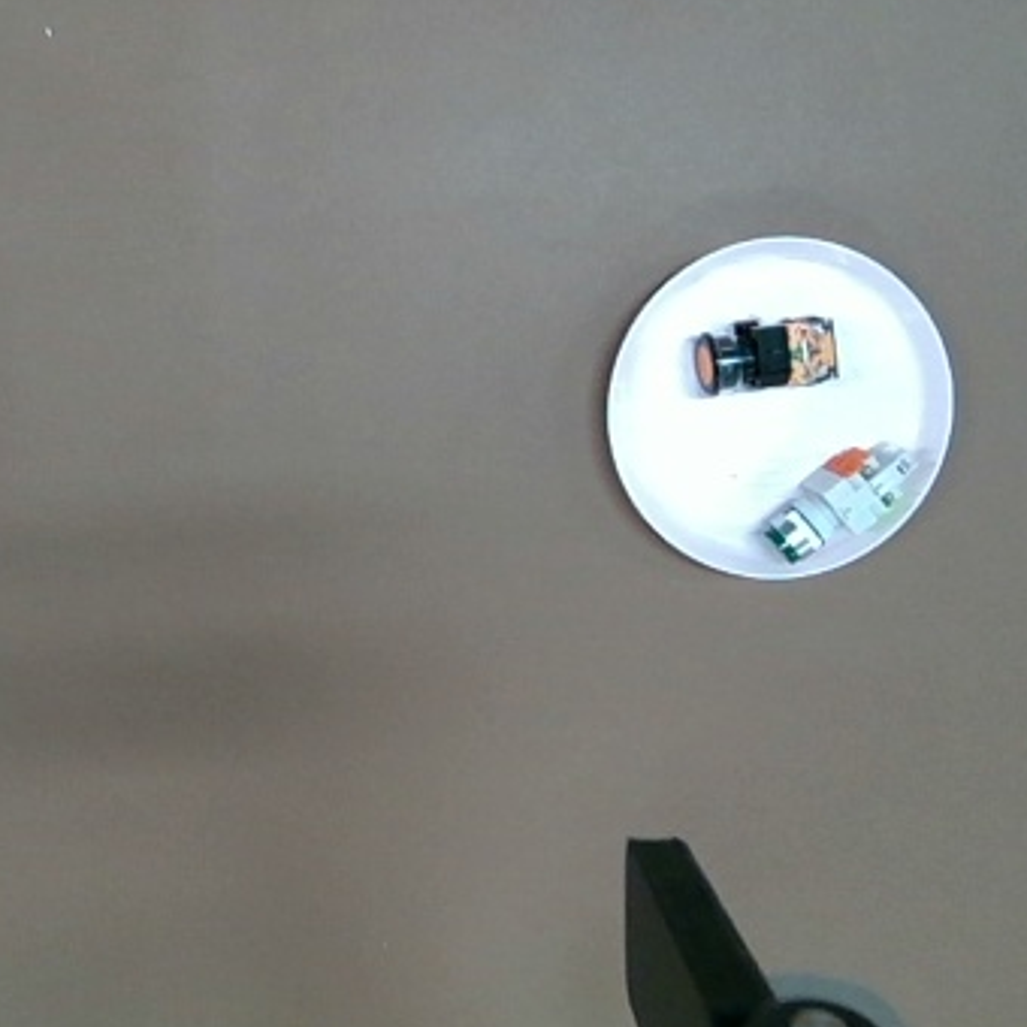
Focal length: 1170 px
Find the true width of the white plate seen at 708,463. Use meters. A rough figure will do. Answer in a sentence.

The physical width of the white plate seen at 708,463 comes out to 0.19 m.

